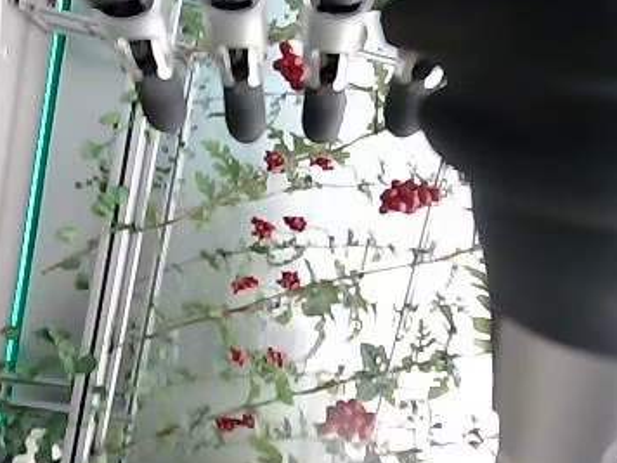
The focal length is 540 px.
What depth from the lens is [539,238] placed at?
0.230 ft

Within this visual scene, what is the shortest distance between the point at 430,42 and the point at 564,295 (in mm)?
37

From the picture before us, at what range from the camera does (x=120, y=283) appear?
839mm

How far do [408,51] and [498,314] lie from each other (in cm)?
4.0

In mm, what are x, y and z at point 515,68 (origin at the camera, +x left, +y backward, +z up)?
(-23, -63, 18)

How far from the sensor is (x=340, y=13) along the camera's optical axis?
0.146 m

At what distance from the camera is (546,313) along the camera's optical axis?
0.075 metres

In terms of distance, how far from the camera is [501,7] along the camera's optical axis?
0.202 feet

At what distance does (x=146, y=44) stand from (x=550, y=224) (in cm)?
12.2

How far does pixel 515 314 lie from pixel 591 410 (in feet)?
0.058

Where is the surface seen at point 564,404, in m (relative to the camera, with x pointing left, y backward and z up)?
(-0.038, -0.080, -0.026)

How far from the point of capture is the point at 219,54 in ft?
0.591

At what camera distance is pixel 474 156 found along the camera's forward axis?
0.234 feet

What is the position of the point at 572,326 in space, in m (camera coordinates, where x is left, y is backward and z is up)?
(-0.036, -0.073, -0.013)

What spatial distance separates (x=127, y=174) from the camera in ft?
2.673

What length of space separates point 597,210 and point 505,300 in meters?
0.021

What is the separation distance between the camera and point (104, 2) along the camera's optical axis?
12.3cm

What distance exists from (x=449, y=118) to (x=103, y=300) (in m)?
0.831
